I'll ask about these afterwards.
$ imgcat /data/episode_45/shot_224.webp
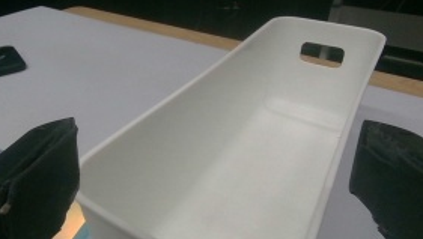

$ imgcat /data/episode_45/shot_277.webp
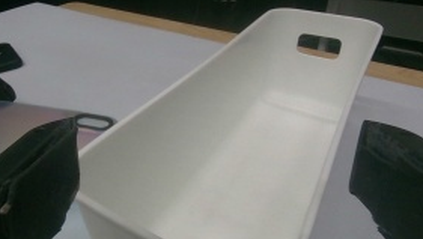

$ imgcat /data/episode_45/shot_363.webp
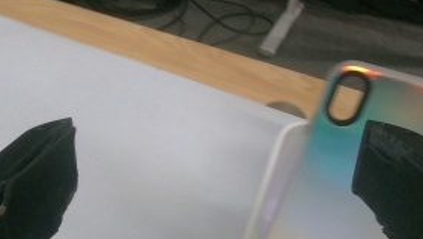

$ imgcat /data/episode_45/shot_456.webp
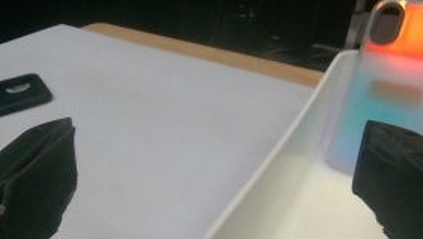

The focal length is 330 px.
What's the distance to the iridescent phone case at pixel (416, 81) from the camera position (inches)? 10.7 inches.
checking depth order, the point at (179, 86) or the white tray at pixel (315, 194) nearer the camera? The white tray at pixel (315, 194) is closest.
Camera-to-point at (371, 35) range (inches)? Roughly 10.9 inches from the viewpoint.
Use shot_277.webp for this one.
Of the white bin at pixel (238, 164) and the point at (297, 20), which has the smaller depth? Pretty sure it's the white bin at pixel (238, 164).
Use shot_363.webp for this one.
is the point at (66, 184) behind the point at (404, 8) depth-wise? no
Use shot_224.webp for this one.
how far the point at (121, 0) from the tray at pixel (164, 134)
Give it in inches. Close to 66.6 inches.
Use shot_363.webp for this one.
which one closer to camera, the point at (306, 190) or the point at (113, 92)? Looks like the point at (306, 190).
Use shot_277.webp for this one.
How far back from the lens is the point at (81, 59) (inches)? 17.3 inches from the camera.
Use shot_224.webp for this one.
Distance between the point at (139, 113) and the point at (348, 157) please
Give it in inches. 8.2 inches
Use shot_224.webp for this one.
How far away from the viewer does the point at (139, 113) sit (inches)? I'd estimate 13.6 inches.
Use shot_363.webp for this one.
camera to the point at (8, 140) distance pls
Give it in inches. The camera is 11.7 inches from the point at (8, 140).
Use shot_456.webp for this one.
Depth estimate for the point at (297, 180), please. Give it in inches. Depth: 10.3 inches.
